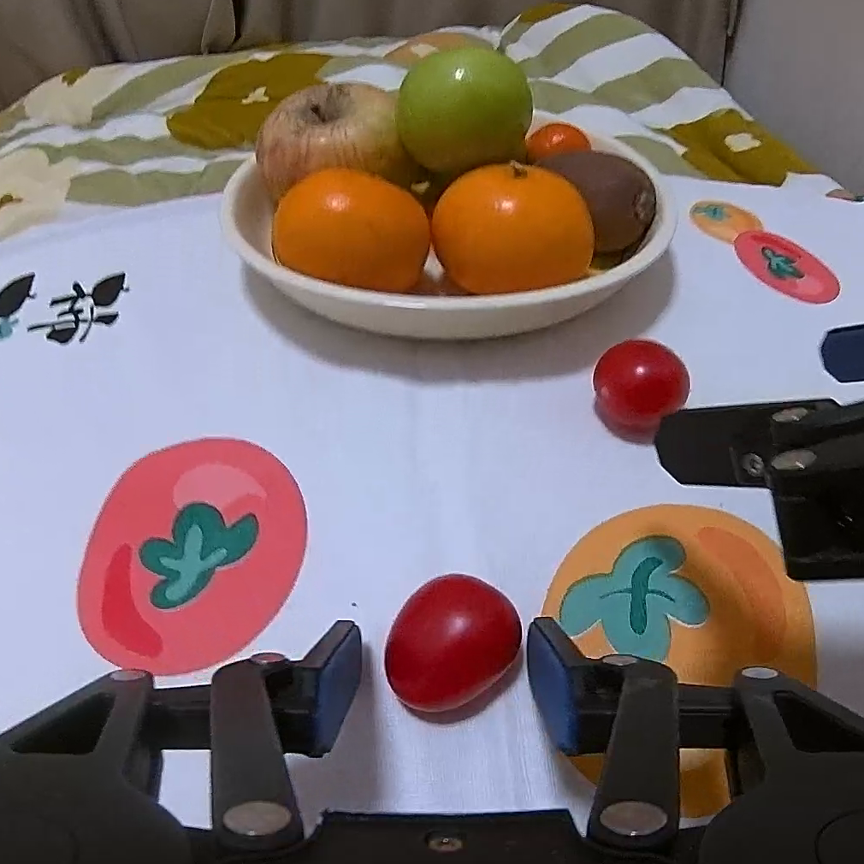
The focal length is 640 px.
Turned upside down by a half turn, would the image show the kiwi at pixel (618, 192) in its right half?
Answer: No.
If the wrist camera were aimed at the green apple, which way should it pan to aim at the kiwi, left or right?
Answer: Right.
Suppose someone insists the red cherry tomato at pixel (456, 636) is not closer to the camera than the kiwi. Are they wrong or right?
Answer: Wrong.
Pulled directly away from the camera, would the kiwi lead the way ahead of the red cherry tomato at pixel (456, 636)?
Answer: Yes.
